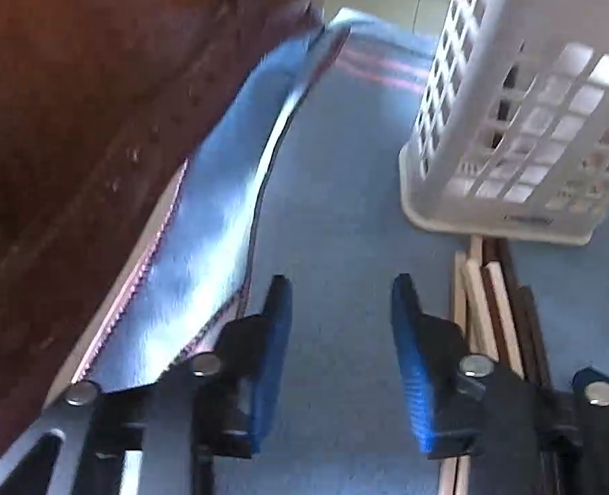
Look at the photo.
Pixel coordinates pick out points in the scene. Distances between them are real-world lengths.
dist the point at (x=199, y=477) to the point at (x=163, y=352)? Use a full sentence.
Answer:
The distance separating the point at (x=199, y=477) and the point at (x=163, y=352) is roughly 145 millimeters.
Need depth of the point at (x=263, y=457) from the camera. Use a full sentence.
Answer:
The range from the camera to the point at (x=263, y=457) is 172 millimeters.
I need to know which is nearer the camera, the point at (x=199, y=477) or the point at (x=288, y=150). Use a full sentence.
Answer:
Of the point at (x=199, y=477) and the point at (x=288, y=150), the camera is closer to the point at (x=199, y=477).
camera to the point at (x=516, y=38) longer than camera to the point at (x=233, y=60)? Yes or no?
Answer:
No.
Can you estimate how far the point at (x=263, y=457) is from the point at (x=233, y=60)? Use a full sentence.
Answer:
The distance separating the point at (x=233, y=60) and the point at (x=263, y=457) is roughly 184 millimeters.
Length of the straight line joining the point at (x=516, y=38) and the point at (x=271, y=237)? Use a full sentence.
Answer:
The point at (x=271, y=237) lies at a distance from the point at (x=516, y=38) of about 153 millimeters.
Of the point at (x=163, y=352) and the point at (x=271, y=237), which sits deeper in the scene? Use a full sentence.
Answer:
Comparing the point at (x=271, y=237) and the point at (x=163, y=352), the more distant object is the point at (x=271, y=237).
